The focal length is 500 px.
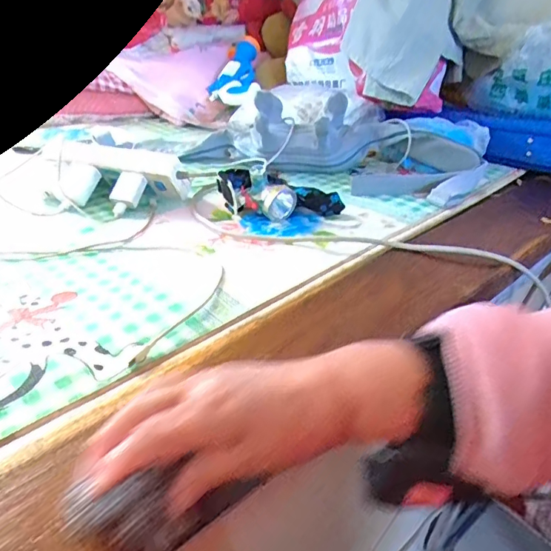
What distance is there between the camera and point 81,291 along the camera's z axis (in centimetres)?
52.5

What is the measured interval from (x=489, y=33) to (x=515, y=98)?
0.141 m

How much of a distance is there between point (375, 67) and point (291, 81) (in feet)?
0.750

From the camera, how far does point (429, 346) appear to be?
0.302 meters

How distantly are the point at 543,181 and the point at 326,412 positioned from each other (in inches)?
29.80

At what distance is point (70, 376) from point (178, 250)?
235 mm

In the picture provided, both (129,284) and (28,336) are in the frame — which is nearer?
(28,336)

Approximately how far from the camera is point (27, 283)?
1.762 feet

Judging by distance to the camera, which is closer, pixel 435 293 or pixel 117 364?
pixel 117 364

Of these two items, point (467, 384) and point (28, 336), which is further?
point (28, 336)

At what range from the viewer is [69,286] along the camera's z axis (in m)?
0.535

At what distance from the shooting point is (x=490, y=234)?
2.344 feet

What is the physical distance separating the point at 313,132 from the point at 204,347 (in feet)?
1.631

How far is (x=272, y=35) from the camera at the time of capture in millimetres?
1308

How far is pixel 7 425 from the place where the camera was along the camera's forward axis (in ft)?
1.177

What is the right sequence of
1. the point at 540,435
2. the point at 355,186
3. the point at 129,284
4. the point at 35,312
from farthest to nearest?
the point at 355,186
the point at 129,284
the point at 35,312
the point at 540,435

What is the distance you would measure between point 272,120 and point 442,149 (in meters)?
0.298

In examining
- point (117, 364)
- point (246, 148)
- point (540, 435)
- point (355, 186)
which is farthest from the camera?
point (246, 148)

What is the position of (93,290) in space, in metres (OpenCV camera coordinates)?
(-0.190, 0.016, 0.523)

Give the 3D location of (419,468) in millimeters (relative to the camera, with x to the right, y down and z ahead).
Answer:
(87, 117, 304)

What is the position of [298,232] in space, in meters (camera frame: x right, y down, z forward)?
(0.029, -0.054, 0.641)

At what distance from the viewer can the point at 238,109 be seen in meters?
1.108

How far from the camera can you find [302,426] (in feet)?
0.938
